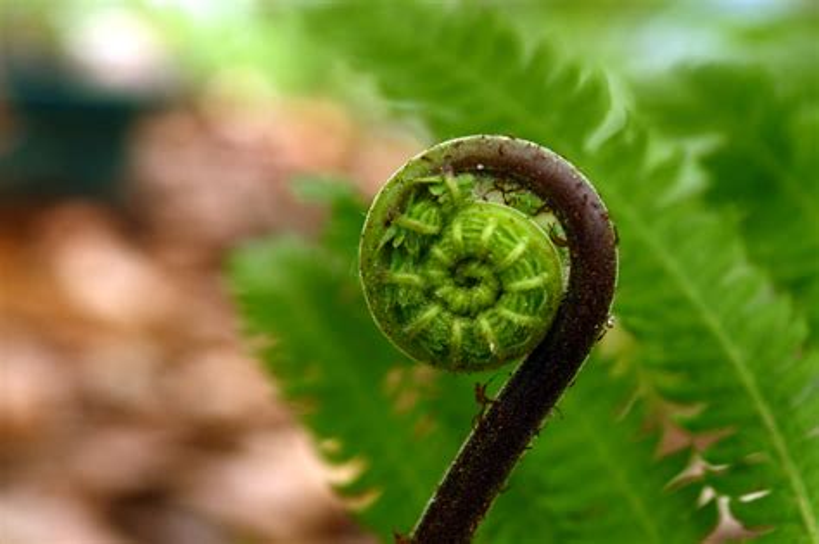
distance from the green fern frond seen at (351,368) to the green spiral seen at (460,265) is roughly 108 millimeters
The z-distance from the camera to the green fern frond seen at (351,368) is 380 millimeters.
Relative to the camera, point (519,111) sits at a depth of 366 millimeters.
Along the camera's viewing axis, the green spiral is 275 millimeters out.
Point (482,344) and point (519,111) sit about 102 millimeters from each other.
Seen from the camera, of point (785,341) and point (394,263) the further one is point (785,341).
